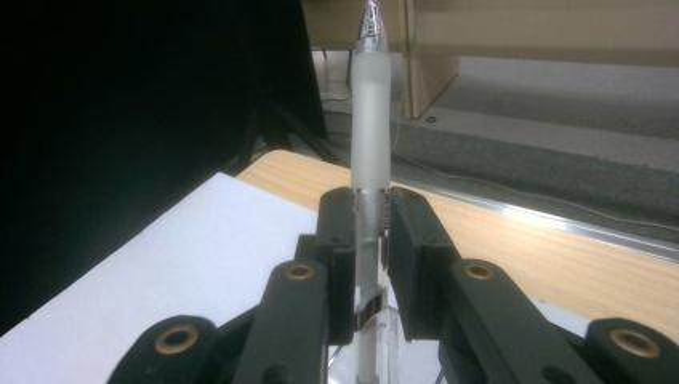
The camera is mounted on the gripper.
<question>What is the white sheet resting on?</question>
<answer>a light wooden table</answer>
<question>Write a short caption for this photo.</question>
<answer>Robot gripper holding a pen upright</answer>
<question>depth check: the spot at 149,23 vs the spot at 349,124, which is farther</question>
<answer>the spot at 349,124</answer>
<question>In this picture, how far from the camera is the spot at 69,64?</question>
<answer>roughly 28.0 inches</answer>
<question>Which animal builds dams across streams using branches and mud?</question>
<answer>the beaver</answer>
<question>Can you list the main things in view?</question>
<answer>There is a whitish pen, a black gripper, a white sheet, a light wood table, a cable and a dark panel.</answer>
